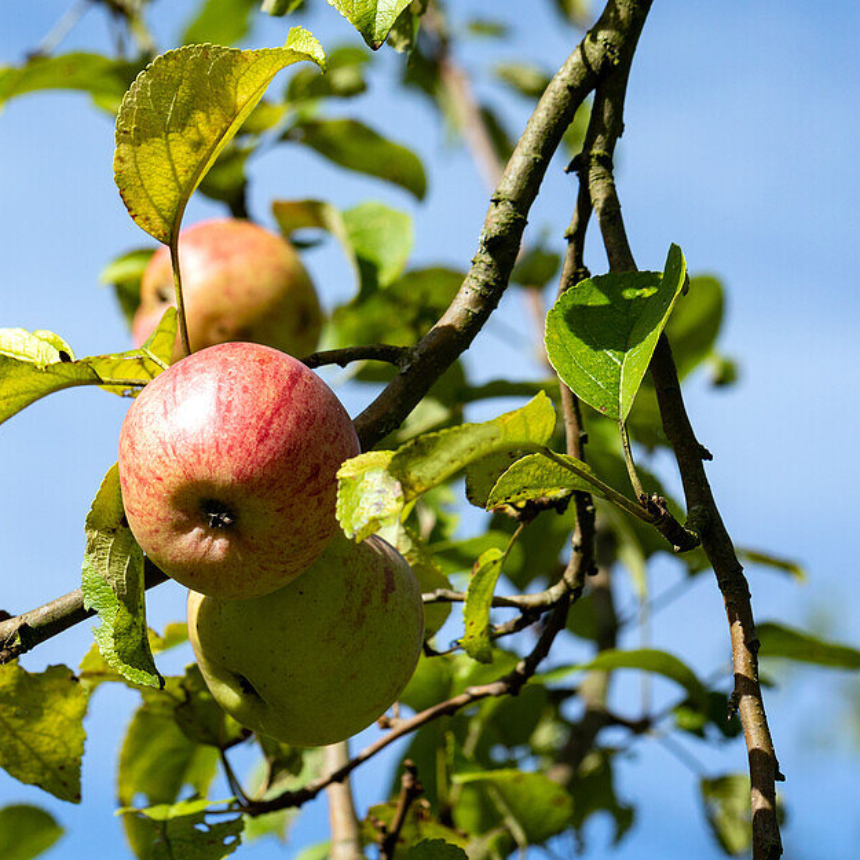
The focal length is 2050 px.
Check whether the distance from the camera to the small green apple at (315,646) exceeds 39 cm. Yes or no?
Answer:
yes
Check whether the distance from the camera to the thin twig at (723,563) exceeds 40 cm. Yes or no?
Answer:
yes
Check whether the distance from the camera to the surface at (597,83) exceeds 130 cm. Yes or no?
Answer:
no
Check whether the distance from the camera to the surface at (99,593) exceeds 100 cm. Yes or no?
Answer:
no
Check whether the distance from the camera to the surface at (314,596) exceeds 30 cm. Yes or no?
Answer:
yes
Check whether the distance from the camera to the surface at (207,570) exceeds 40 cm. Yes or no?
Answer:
yes
